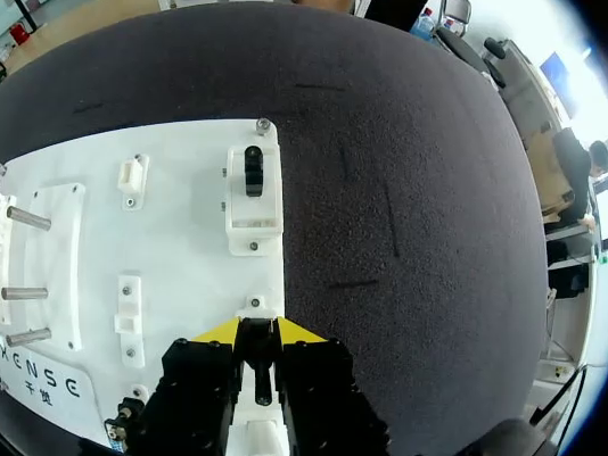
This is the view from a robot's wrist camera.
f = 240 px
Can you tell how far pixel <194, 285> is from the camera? 0.123 meters
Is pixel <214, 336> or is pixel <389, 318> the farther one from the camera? pixel <389, 318>
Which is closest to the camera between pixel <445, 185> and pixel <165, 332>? pixel <165, 332>
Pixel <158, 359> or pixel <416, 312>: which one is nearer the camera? pixel <158, 359>
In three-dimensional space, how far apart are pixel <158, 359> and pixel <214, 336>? 0.071 meters
